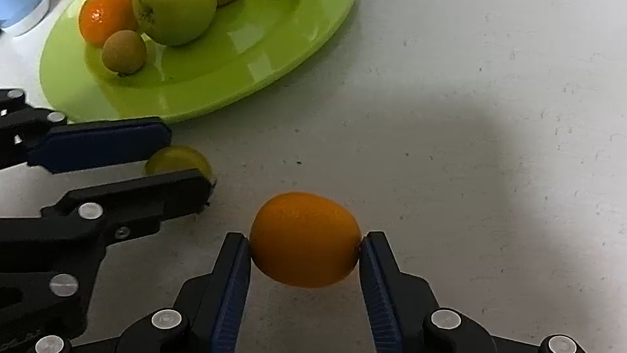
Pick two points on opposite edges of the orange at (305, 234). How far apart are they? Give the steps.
Actual size ~ 2.9 cm
Opposite edges: (294, 286), (314, 194)
Apparent size = sqrt((314 - 294)**2 + (286 - 194)**2) = 94 px
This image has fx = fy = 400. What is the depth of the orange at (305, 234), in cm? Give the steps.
Distance = focal length * actual size / apparent size = 400 * 2.9 / 94 = 12.3 cm
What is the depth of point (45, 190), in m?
0.190
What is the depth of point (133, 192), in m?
0.120
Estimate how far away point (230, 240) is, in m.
0.116
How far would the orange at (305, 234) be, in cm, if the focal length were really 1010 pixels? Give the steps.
Distance = focal length * actual size / apparent size = 1010 * 2.9 / 94 = 31.2 cm
